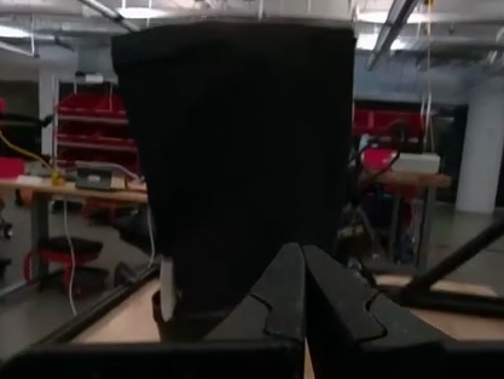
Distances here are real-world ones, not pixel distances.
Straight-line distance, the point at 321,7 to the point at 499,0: 179 cm.
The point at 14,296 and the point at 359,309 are 335 cm apart.
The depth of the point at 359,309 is 7 cm.
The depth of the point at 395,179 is 262 cm.
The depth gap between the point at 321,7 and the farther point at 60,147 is 159 cm.
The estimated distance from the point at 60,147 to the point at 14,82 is 104 cm.
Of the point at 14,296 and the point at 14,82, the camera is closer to the point at 14,296.
